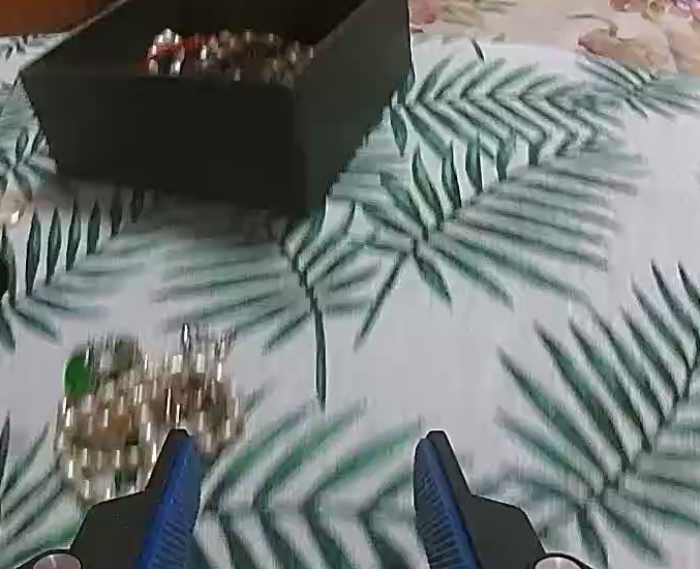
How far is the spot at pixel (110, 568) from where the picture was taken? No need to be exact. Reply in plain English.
I'd say 8 cm.
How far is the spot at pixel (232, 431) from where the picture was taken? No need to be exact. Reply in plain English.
I'd say 16 cm.
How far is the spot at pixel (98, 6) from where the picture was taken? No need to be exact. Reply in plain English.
I'd say 129 cm.
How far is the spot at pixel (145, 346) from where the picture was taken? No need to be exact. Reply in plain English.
I'd say 19 cm.
